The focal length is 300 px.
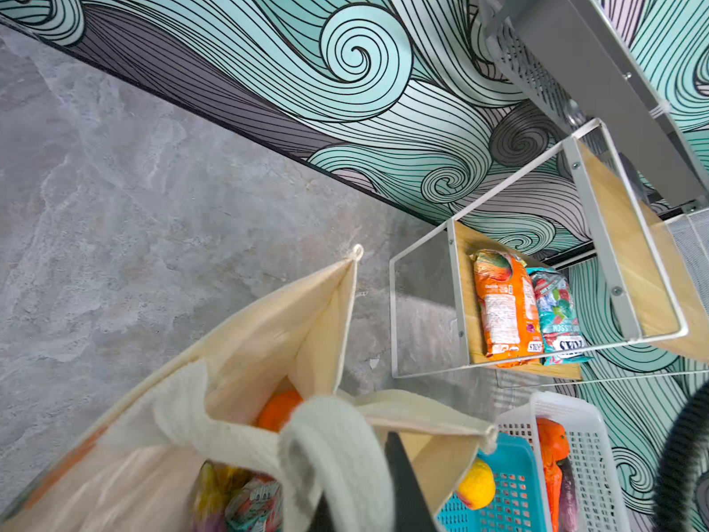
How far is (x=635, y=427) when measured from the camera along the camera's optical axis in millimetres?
639

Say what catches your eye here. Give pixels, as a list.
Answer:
- glossy packet (253, 505)

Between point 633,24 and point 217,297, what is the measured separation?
2.025ft

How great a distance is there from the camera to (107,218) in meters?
0.36

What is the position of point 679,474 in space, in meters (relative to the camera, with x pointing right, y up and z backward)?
(0.077, -0.046, -0.066)

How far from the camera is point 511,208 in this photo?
2.261 feet

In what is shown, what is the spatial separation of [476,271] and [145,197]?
446 mm

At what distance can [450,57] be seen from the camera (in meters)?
0.42

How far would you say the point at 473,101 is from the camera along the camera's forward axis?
473 mm

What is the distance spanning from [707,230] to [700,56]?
35.3 centimetres

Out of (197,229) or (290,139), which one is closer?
(197,229)

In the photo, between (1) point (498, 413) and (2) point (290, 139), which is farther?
(1) point (498, 413)

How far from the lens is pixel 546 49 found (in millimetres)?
246

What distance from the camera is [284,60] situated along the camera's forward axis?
43.1cm

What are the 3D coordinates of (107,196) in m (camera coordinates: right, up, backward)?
(-0.294, 0.078, -0.373)

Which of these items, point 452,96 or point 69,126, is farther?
point 452,96

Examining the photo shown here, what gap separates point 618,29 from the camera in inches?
14.70

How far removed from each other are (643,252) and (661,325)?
0.09 m
